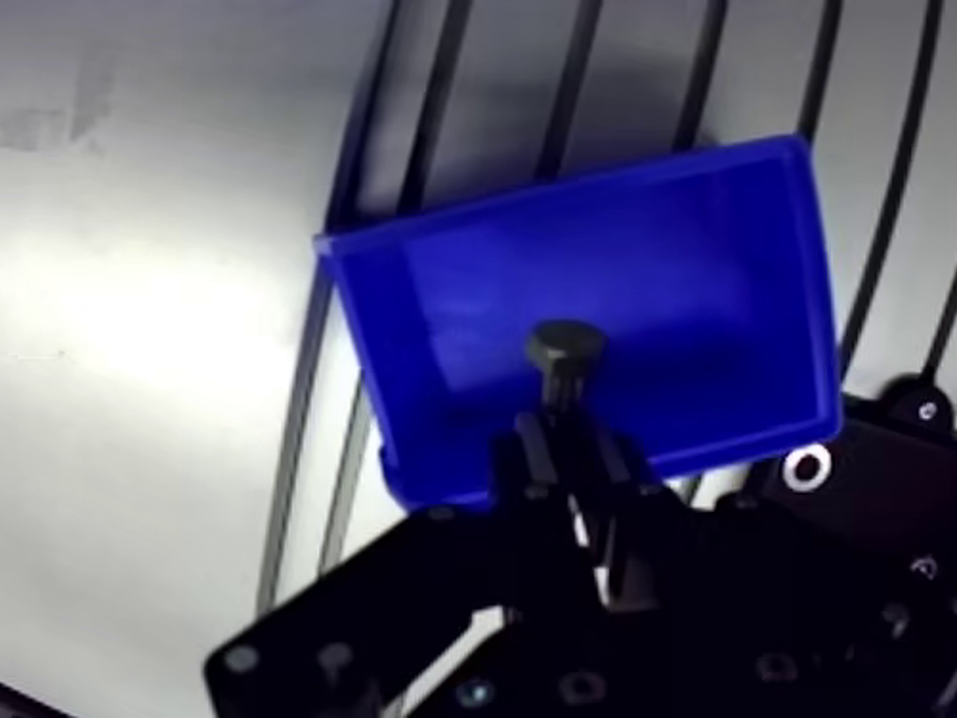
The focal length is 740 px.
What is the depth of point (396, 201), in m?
0.292
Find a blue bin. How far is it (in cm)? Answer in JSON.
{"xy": [663, 251], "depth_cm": 28.3}
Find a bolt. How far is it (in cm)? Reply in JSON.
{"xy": [566, 342], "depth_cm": 16.2}
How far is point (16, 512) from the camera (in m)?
0.344
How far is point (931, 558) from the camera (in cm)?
29.5
